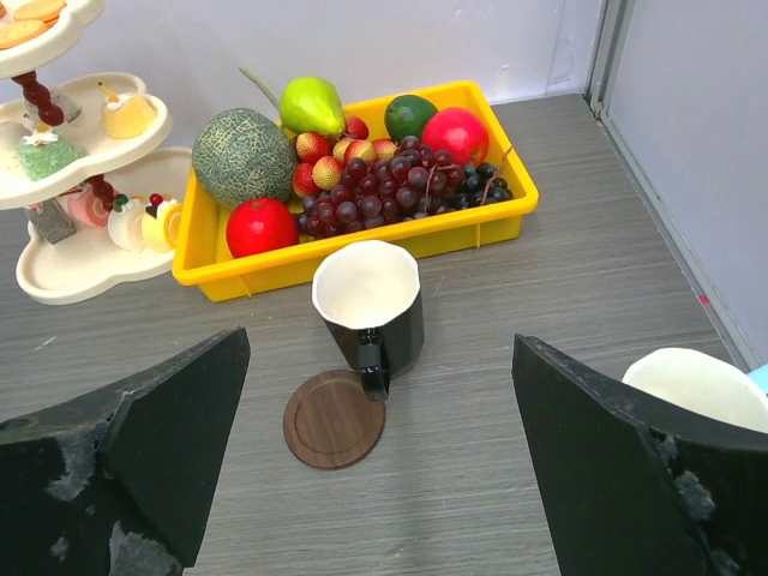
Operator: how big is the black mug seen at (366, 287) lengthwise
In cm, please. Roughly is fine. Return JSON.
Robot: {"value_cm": 12}
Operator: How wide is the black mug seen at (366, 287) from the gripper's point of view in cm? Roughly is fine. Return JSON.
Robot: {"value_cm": 7}
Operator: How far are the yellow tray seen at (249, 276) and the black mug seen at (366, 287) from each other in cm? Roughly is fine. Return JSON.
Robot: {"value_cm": 16}
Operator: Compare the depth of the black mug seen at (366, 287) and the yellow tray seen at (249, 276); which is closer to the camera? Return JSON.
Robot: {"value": "black mug"}
